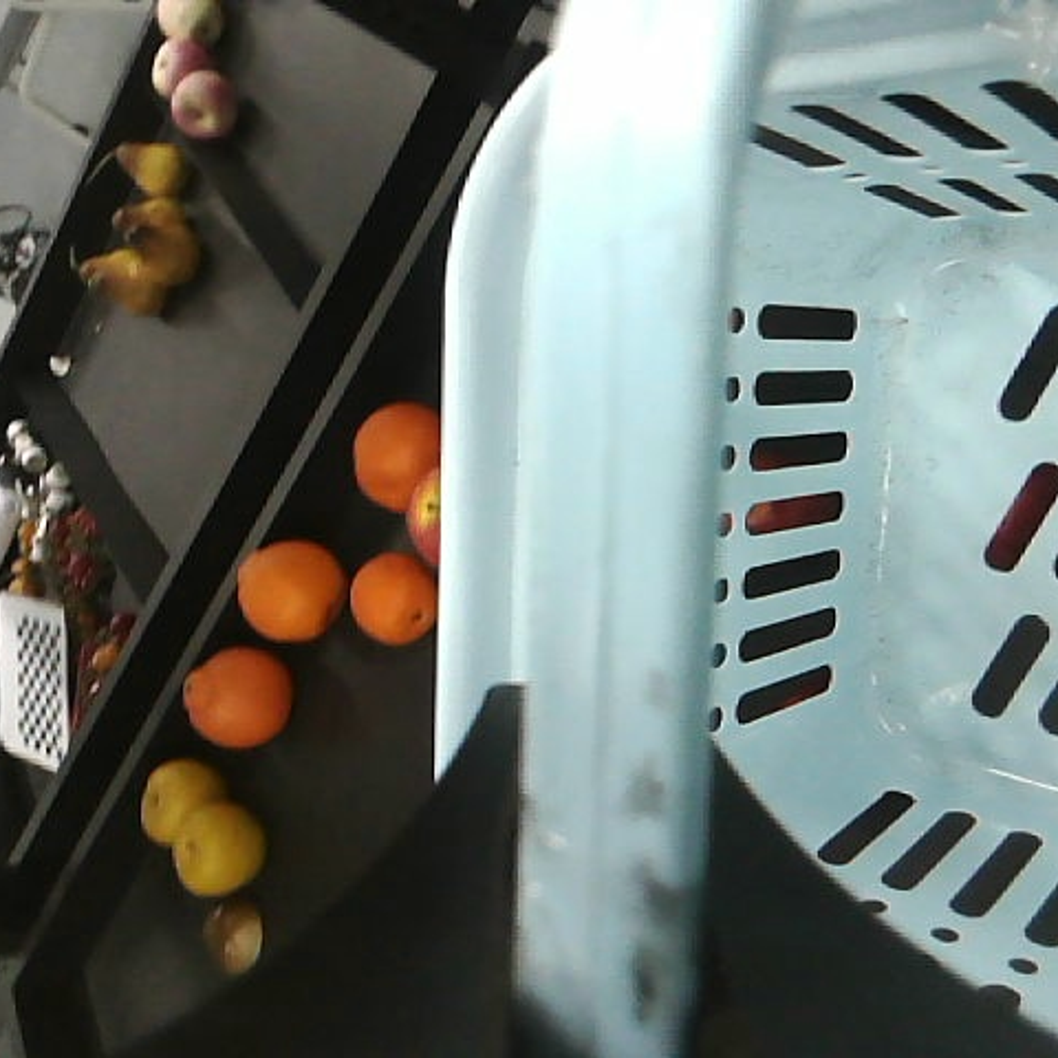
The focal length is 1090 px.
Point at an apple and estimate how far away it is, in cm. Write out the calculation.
Position in the image: (203, 98)
Edge pixels: (204, 71), (204, 137)
Apparent size = 137 - 71 = 66 px
Real size: about 7.8 cm
Depth = focal length * real size / apparent size = 1090 * 7.8 / 66 = 128.8 cm
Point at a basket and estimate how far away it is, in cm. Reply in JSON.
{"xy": [988, 417], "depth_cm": 29.1}
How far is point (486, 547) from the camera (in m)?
0.23
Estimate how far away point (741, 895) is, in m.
0.08
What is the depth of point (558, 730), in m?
0.08
